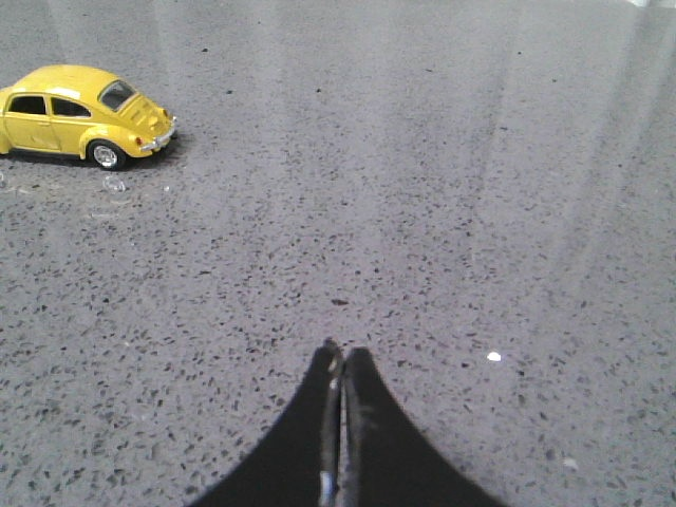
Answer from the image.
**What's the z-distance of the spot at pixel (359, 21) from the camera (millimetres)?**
roughly 493 millimetres

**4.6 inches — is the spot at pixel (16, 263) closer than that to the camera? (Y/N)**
N

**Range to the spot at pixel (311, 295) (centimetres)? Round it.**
roughly 19 centimetres

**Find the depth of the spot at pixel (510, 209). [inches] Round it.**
roughly 10 inches

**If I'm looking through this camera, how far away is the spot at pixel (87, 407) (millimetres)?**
roughly 154 millimetres

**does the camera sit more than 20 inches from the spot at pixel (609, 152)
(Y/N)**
N

